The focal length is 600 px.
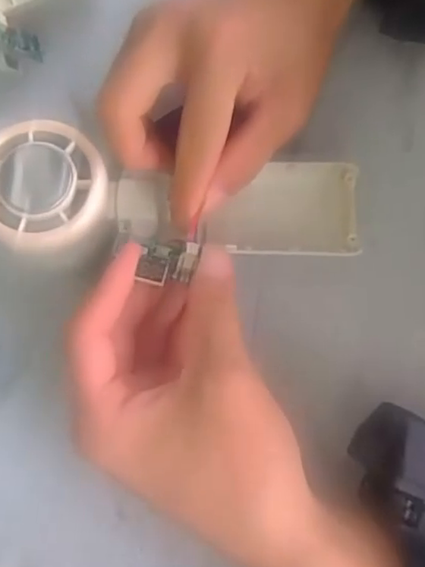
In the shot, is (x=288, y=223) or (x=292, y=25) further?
(x=288, y=223)

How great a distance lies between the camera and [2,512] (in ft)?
0.887

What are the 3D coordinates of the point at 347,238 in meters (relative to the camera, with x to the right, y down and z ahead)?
(0.059, -0.021, 0.268)

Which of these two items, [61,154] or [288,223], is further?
[288,223]

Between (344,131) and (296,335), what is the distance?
0.104 meters

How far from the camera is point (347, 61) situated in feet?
0.980

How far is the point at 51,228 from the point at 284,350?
12.5 cm

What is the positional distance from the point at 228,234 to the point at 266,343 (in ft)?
0.194

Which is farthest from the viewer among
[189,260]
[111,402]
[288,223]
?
[288,223]

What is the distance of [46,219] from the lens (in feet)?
0.768

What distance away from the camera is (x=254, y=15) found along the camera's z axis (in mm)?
218

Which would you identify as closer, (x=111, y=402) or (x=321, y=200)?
(x=111, y=402)

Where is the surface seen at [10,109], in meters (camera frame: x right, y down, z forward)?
(-0.106, -0.092, 0.297)

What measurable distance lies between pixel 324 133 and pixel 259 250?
7.8cm

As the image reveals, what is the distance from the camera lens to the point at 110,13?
0.299 metres

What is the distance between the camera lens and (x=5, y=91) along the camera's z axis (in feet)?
0.965

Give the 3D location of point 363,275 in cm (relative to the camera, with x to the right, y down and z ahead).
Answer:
(7.2, -0.5, 29.5)

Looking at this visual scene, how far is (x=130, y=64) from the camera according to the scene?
0.224 m

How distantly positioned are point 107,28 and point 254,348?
0.182 meters

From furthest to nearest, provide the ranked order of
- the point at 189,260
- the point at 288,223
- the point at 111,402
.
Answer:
1. the point at 288,223
2. the point at 189,260
3. the point at 111,402

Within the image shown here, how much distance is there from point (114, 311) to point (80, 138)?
0.249 feet

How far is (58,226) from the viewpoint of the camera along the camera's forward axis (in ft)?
0.771

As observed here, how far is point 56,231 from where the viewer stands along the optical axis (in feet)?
0.772
